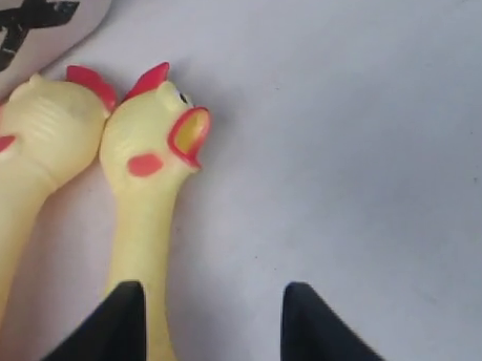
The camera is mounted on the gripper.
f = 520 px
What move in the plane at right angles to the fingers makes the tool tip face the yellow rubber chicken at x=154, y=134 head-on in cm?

2.7 centimetres left and 0.8 centimetres up to line up with the yellow rubber chicken at x=154, y=134.

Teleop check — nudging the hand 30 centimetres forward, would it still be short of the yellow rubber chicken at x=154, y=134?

No.

